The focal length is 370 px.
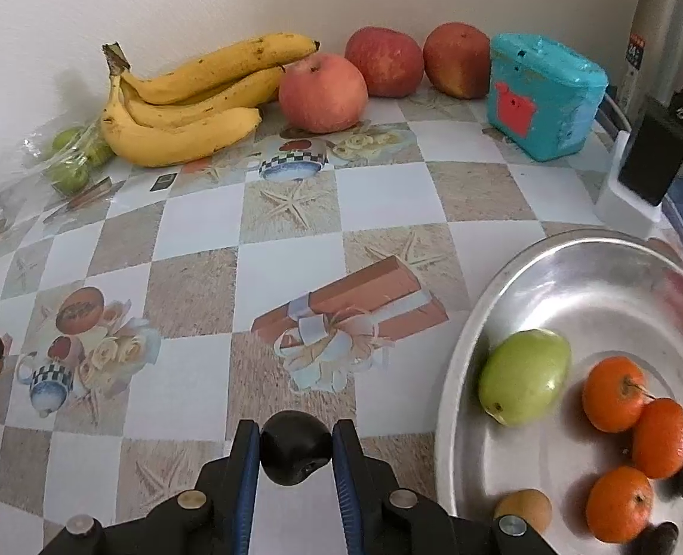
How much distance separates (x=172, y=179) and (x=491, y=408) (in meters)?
0.294

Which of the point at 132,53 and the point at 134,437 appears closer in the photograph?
the point at 134,437

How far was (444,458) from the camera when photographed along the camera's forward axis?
12.3 cm

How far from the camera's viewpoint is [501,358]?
0.144m

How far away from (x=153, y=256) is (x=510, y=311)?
23.1 cm

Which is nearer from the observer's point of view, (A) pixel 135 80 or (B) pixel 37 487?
(B) pixel 37 487

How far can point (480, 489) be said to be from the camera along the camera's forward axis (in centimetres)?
13.5

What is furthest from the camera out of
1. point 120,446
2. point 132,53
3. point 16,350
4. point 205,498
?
point 132,53

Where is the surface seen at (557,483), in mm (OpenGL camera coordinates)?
(111, -93, -135)

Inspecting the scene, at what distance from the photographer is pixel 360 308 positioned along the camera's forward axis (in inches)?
7.85

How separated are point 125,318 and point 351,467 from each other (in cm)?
19.8

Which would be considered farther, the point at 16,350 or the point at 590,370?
the point at 16,350

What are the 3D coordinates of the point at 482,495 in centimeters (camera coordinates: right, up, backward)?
(6.7, -9.3, -13.4)

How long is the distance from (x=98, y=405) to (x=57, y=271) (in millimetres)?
151

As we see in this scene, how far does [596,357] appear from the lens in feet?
0.552

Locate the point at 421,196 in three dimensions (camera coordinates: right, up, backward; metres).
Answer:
(0.054, 0.056, -0.241)

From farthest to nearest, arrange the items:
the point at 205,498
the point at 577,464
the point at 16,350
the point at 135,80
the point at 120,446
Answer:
1. the point at 135,80
2. the point at 16,350
3. the point at 120,446
4. the point at 577,464
5. the point at 205,498

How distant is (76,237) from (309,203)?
0.218 meters

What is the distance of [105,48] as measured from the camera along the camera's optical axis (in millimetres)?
255

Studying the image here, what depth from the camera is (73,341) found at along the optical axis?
0.210 metres

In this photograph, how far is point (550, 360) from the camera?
0.139 metres

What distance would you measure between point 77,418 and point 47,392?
4.3 cm

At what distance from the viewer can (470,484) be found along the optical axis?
132 mm
